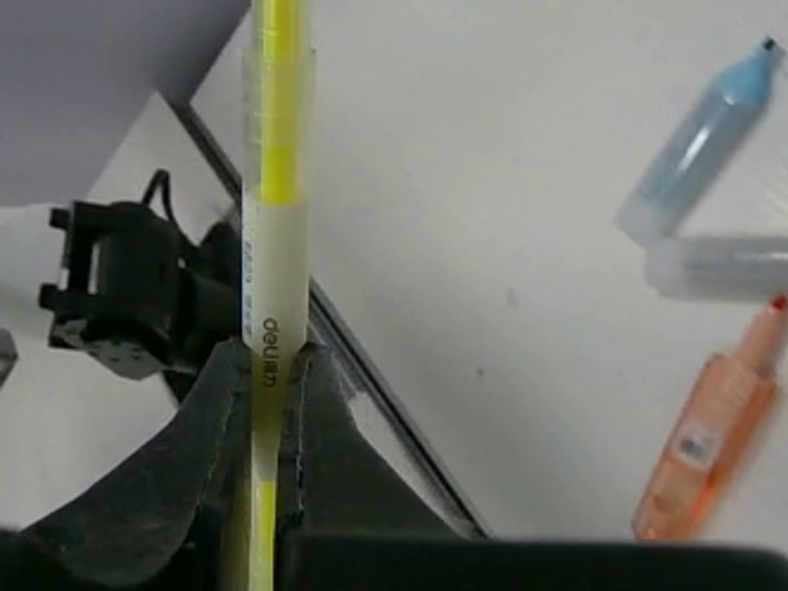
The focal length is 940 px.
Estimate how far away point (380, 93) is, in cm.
59.9
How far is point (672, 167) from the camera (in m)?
0.416
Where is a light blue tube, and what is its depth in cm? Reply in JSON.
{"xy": [732, 100], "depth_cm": 40.3}
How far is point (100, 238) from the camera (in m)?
0.515
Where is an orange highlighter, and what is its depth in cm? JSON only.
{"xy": [732, 395], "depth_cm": 36.1}
